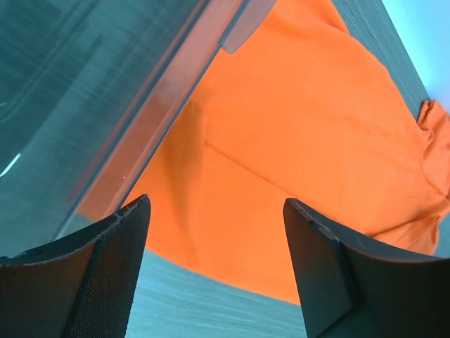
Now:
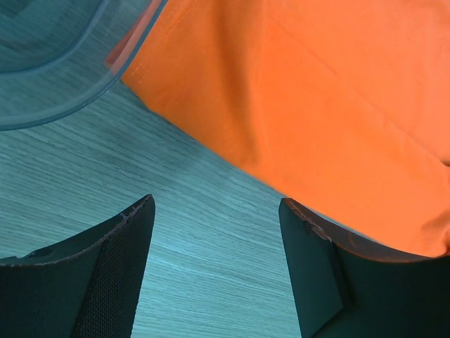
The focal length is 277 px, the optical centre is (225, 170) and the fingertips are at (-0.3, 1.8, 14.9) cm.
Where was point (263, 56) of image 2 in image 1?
[204, 177]
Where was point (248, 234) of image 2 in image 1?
[193, 319]
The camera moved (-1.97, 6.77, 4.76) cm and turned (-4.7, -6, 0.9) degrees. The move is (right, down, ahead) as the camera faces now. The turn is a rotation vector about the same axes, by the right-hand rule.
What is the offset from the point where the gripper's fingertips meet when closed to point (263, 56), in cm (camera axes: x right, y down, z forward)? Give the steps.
In image 1: (204, 177)
Lens distortion: small
With the camera's turn undone = (204, 177) rotated by (4.7, 6, -0.9) degrees = (233, 154)
Shift in y = 154 - 56 = 98 px
Pixels from centre = 154 - 170 = -16 px
Depth = (focal length * move down - pixels from centre * move ahead) / shift = (277 * 6.77 - (-16) * 4.76) / 98 = (1875.29 - (-76.16)) / 98 = 1951.45 / 98 = 19.9 cm
Right of the camera = (x - centre x) * depth / focal length = (263 - 225) * 19.9 / 277 = 2.7 cm
Down from the camera = (y - centre y) * depth / focal length = (56 - 170) * 19.9 / 277 = -8.2 cm
Offset = (right, down, depth) - fingertips = (2.7, -8.2, 19.9) - (-0.3, 1.8, 14.9) = (3.0, -10.0, 5.0) cm
Would closing now pinch that exact spot? no
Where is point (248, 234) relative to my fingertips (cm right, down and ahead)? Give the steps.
In image 1: (193, 319)
Lens distortion: small
With the camera's turn undone = (193, 319) rotated by (4.7, 6, -0.9) degrees = (225, 290)
Shift in y = 290 - 234 = 56 px
Pixels from centre = 290 - 170 = 120 px
Depth = (focal length * move down - pixels from centre * move ahead) / shift = (277 * 6.77 - 120 * 4.76) / 56 = (1875.29 - 571.2) / 56 = 1304.09 / 56 = 23.3 cm
Right of the camera = (x - centre x) * depth / focal length = (248 - 225) * 23.3 / 277 = 1.9 cm
Down from the camera = (y - centre y) * depth / focal length = (234 - 170) * 23.3 / 277 = 5.4 cm
Offset = (right, down, depth) - fingertips = (1.9, 5.4, 23.3) - (-0.3, 1.8, 14.9) = (2.2, 3.6, 8.4) cm
Would closing now pinch that exact spot? no
